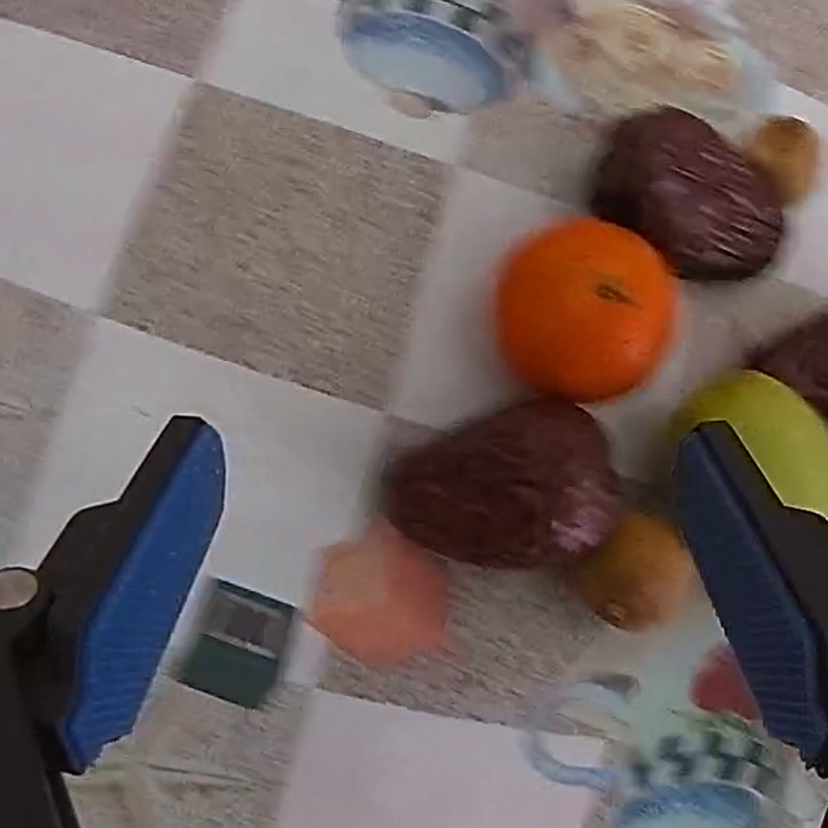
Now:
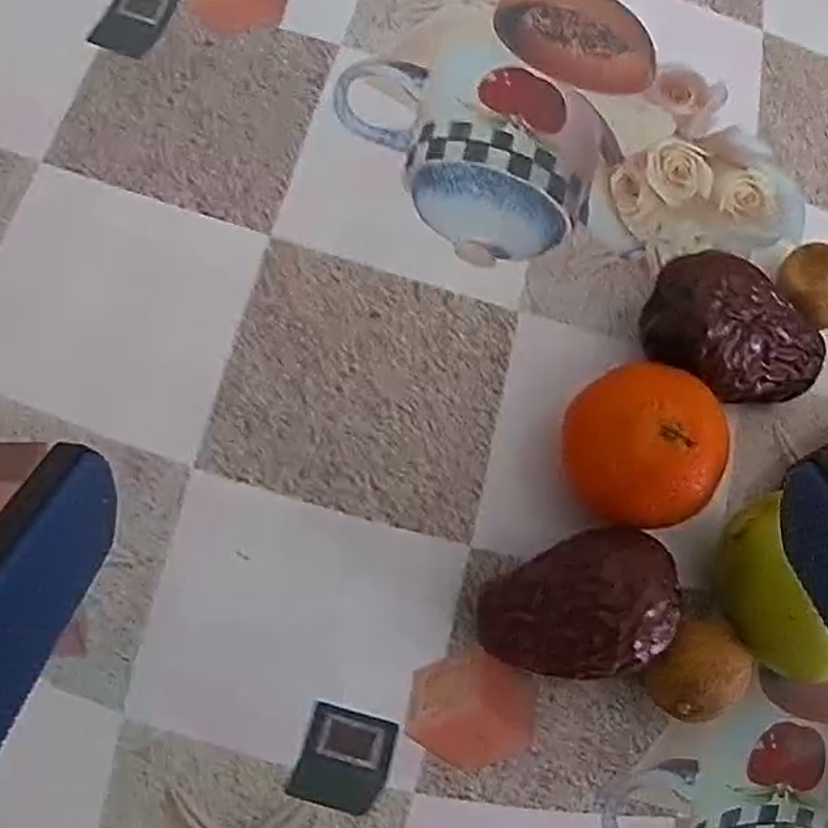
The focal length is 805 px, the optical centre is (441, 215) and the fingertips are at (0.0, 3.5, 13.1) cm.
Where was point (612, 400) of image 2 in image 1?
[547, 255]
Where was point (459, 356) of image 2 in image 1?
[384, 207]
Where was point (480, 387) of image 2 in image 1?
[404, 241]
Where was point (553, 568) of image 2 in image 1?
[472, 438]
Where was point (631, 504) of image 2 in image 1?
[561, 369]
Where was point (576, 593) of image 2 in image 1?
[494, 465]
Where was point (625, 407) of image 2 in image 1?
[560, 261]
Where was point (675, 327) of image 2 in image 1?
[620, 182]
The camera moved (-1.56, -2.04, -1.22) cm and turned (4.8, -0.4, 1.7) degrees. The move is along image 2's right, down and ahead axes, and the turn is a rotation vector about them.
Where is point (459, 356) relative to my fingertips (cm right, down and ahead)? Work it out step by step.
Same point in image 1: (384, 207)
Lens distortion: small
Corrected for the turn = (384, 207) rotated by (-4.8, 0.4, -1.7) degrees = (390, 276)
Shift in y = 276 − 356 = -80 px
Pixels from centre = 276 − 215 = 61 px
Depth = (focal length × move down − pixels from centre × move ahead) / shift = (805 × (-2.04) − 61 × (-1.22)) / (-80) = (-1642.2 − (-74.42)) / (-80) = -1567.78 / (-80) = 19.6 cm
Right of the camera = (x − centre x) × depth / focal length = (459 − 441) × 19.6 / 805 = 0.4 cm
Down from the camera = (y − centre y) × depth / focal length = (356 − 215) × 19.6 / 805 = 3.4 cm
From the fingertips = (right, down, depth) − fingertips = (0.4, 3.4, 19.6) − (0.0, 3.5, 13.1) = (0.4, -0.1, 6.5) cm
Between the fingers? no
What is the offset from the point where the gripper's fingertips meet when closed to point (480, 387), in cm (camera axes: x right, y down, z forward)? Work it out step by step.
Same point in image 1: (404, 241)
Lens distortion: small
Corrected for the turn = (404, 241) rotated by (-4.8, 0.4, -1.7) degrees = (411, 310)
Shift in y = 310 − 387 = -77 px
Pixels from centre = 310 − 215 = 95 px
Depth = (focal length × move down − pixels from centre × move ahead) / shift = (805 × (-2.04) − 95 × (-1.22)) / (-77) = (-1642.2 − (-115.9)) / (-77) = -1526.3 / (-77) = 19.8 cm
Right of the camera = (x − centre x) × depth / focal length = (480 − 441) × 19.8 / 805 = 1.0 cm
Down from the camera = (y − centre y) × depth / focal length = (387 − 215) × 19.8 / 805 = 4.2 cm
From the fingertips = (right, down, depth) − fingertips = (1.0, 4.2, 19.8) − (0.0, 3.5, 13.1) = (1.0, 0.7, 6.7) cm
Between the fingers? no
